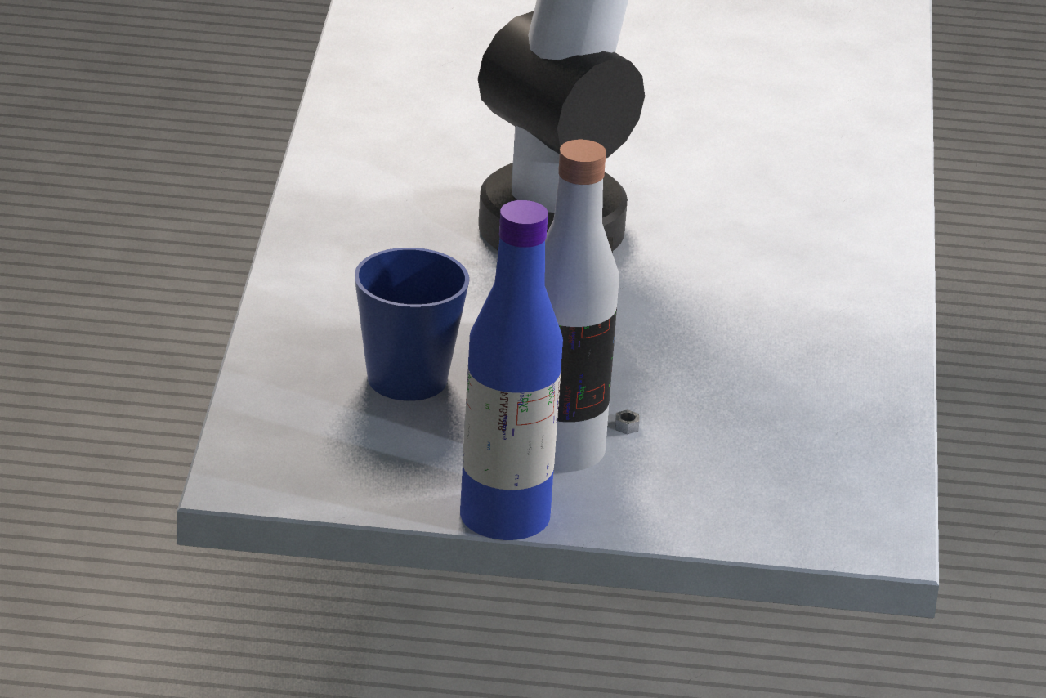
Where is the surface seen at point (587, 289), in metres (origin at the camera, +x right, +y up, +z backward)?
(0.043, 0.039, -2.383)

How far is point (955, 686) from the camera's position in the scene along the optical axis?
3.375 m

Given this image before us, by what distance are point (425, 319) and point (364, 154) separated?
1.204ft

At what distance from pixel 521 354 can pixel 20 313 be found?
1619 mm

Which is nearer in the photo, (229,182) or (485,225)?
(485,225)

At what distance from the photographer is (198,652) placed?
3355 millimetres

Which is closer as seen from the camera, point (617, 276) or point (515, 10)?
point (617, 276)

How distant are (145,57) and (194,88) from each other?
3.80 inches

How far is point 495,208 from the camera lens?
2.685 metres

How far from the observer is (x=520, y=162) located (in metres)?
2.678

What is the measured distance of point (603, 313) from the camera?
239.8 cm

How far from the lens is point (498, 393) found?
2.325m

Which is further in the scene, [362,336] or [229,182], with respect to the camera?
[229,182]

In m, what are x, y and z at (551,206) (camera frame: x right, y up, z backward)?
(0.021, 0.105, -2.680)

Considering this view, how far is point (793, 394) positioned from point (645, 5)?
603mm

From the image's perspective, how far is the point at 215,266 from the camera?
12.936 ft

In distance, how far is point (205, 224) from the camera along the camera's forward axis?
401.7cm
